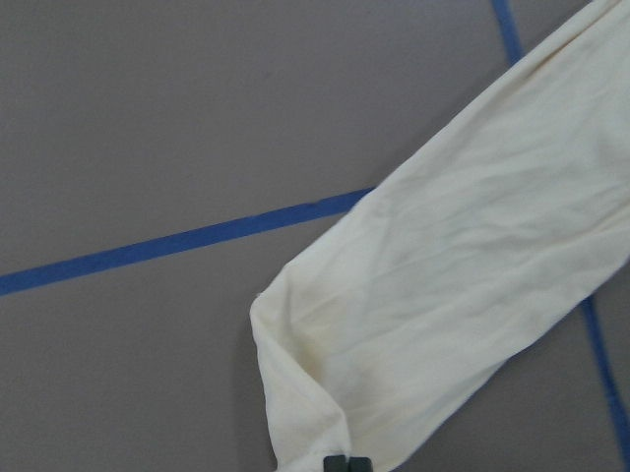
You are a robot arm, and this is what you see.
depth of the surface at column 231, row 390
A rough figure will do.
236 mm.

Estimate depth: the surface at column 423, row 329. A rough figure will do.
Estimated at 242 mm.

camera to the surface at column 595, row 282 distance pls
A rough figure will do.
That's 253 mm.

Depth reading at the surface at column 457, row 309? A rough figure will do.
That's 245 mm.

